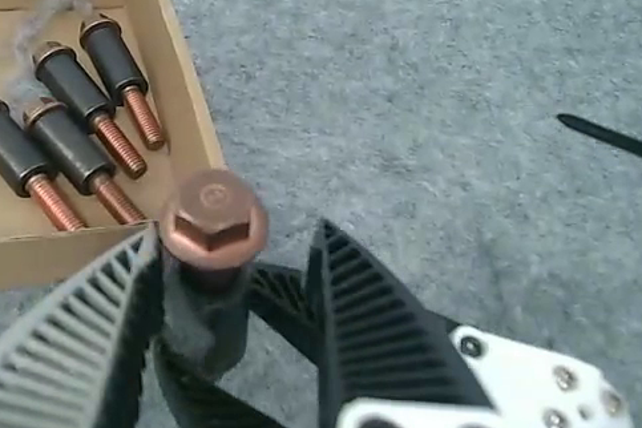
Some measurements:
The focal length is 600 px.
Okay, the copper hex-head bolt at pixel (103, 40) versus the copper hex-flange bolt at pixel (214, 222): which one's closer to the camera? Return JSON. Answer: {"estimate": "copper hex-flange bolt"}
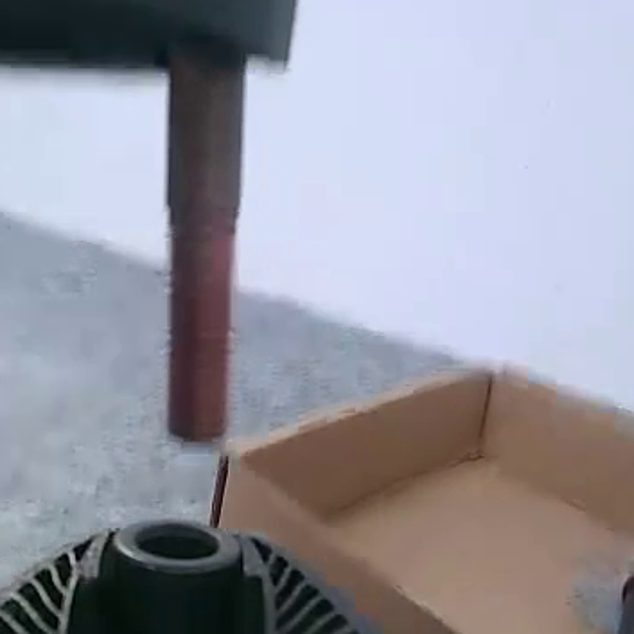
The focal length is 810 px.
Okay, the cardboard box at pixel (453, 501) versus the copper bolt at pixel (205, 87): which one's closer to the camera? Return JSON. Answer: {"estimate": "copper bolt"}
